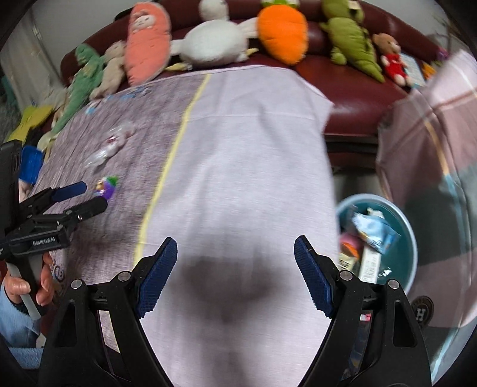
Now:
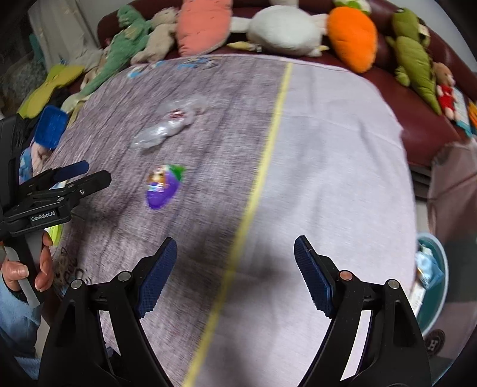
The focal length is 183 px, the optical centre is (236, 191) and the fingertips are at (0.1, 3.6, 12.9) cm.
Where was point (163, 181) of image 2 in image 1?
[103, 188]
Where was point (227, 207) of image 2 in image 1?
[141, 198]
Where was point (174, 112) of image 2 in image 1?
[110, 138]
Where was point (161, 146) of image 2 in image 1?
[105, 165]
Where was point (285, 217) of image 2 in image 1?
[178, 197]
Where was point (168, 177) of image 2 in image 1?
[106, 185]
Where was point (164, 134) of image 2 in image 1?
[105, 155]
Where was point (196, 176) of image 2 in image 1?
[125, 181]
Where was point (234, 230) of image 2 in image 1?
[144, 212]
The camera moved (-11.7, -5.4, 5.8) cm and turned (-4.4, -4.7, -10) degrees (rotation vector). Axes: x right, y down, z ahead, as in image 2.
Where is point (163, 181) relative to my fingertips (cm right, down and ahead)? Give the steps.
Match in image 1: (103, 188)
Lens distortion: too large to triangulate
Estimated depth: about 22.3 cm
Right of the camera: about -9.3 cm
Down from the camera: about -1.3 cm
From the fingertips = (right, down, depth) - fingertips = (-9.3, -1.3, 22.3) - (0.1, 3.6, 12.9) = (-9.4, -4.9, 9.4) cm
If I closed now, would that point be between the fingertips? no
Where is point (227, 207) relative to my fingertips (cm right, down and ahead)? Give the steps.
Match in image 1: (141, 198)
Lens distortion: too large to triangulate
Estimated depth: about 22.0 cm
Right of the camera = (x - centre x) * depth / focal length = (227 - 236) * 22.0 / 183 = -1.1 cm
Down from the camera = (y - centre y) * depth / focal length = (207 - 191) * 22.0 / 183 = 1.9 cm
From the fingertips = (right, down, depth) - fingertips = (-1.1, 1.9, 22.0) - (0.1, 3.6, 12.9) = (-1.2, -1.7, 9.1) cm
If I closed now, would that point be between the fingertips? no
